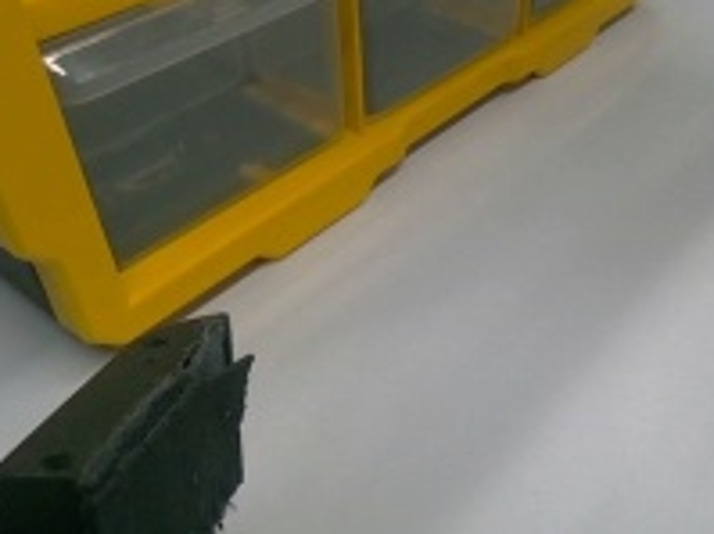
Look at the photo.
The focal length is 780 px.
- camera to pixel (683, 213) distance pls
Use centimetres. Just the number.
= 31.9
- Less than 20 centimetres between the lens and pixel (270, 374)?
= No.
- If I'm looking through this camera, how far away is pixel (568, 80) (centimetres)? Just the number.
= 40.4
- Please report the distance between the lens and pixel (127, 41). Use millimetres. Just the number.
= 223
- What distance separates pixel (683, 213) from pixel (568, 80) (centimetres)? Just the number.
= 11.6
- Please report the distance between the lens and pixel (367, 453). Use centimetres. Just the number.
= 24.0
